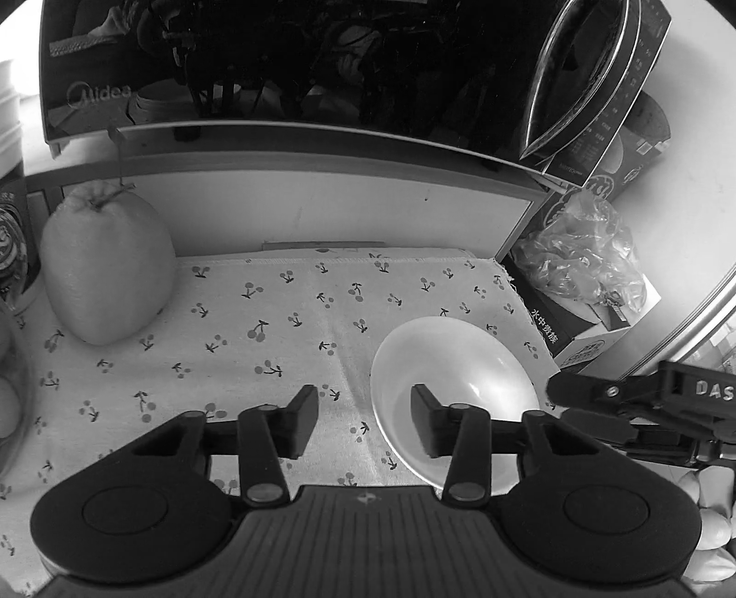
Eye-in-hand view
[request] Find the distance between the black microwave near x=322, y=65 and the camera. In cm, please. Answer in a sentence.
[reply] Relative to the camera, the black microwave near x=322, y=65 sits at a depth of 15 cm.
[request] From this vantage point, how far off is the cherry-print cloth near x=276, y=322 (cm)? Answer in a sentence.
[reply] The cherry-print cloth near x=276, y=322 is at a depth of 23 cm.
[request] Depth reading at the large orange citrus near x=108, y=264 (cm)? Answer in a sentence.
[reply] Seen from the camera, the large orange citrus near x=108, y=264 lies at a depth of 14 cm.
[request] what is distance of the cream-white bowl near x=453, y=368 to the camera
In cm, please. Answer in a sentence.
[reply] Looking through the camera, the cream-white bowl near x=453, y=368 is about 22 cm away.
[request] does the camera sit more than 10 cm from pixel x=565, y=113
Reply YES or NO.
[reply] YES
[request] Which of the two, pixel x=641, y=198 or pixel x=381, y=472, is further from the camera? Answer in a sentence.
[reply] Ranking pixel x=641, y=198 and pixel x=381, y=472 by depth, the farther comes out as pixel x=641, y=198.
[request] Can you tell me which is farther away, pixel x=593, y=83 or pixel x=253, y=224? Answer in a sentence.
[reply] Seen from the camera, of pixel x=593, y=83 and pixel x=253, y=224 the further one is pixel x=253, y=224.
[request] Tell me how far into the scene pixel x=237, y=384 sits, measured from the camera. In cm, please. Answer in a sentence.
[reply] Looking through the camera, pixel x=237, y=384 is about 19 cm away.
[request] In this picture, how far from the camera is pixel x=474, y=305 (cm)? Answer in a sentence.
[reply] From the lens, pixel x=474, y=305 is about 30 cm away.
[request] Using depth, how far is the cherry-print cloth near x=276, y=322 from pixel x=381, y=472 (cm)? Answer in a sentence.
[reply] As the crow flies, the cherry-print cloth near x=276, y=322 to pixel x=381, y=472 is 12 cm.
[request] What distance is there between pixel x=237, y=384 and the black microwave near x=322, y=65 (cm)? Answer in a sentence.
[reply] From pixel x=237, y=384 to the black microwave near x=322, y=65 it is 19 cm.
